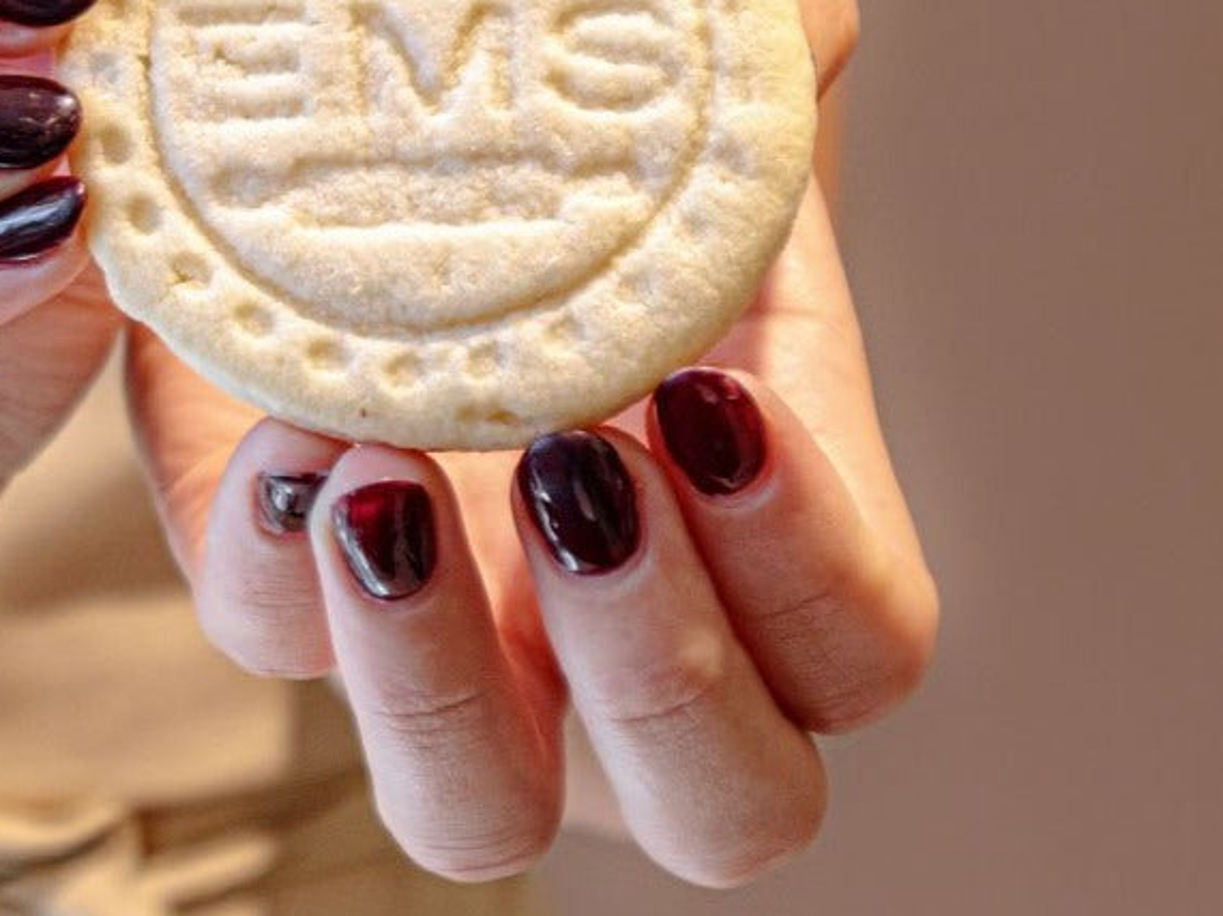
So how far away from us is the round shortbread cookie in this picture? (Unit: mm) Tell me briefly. The z-distance from the camera to the round shortbread cookie is 259mm.
